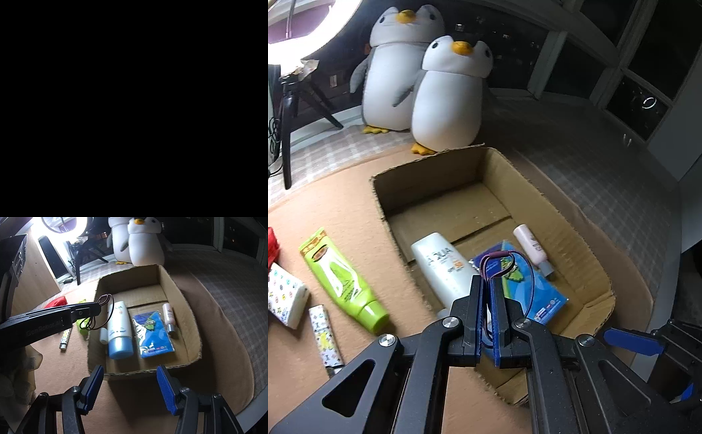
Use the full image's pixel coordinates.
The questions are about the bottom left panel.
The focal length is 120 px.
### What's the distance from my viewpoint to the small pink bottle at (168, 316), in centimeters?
22 centimeters

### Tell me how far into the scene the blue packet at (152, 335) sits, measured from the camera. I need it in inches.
8 inches

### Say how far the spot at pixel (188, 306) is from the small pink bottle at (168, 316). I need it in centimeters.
5 centimeters

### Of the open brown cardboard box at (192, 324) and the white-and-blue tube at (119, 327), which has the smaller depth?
the open brown cardboard box

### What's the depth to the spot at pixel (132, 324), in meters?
0.25 meters

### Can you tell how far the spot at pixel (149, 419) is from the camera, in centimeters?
14 centimeters

